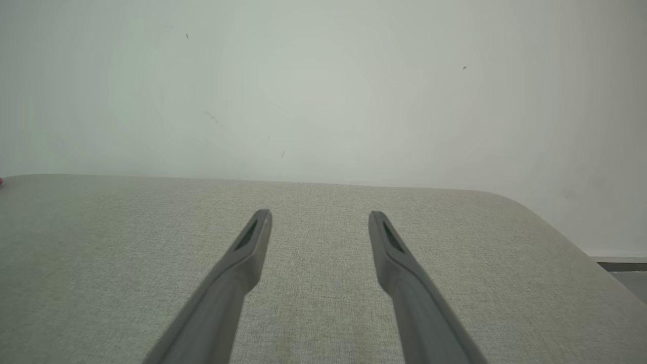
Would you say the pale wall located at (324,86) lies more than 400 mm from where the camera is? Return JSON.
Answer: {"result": true}
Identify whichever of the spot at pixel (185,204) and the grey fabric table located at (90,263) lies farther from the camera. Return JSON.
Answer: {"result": "spot at pixel (185,204)"}
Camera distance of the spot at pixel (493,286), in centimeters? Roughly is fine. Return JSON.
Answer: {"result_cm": 23}
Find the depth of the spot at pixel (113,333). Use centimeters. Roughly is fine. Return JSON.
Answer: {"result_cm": 18}
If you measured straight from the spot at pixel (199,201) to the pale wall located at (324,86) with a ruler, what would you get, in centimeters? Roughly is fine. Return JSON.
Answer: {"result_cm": 33}
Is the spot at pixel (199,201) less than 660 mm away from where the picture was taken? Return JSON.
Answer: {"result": true}
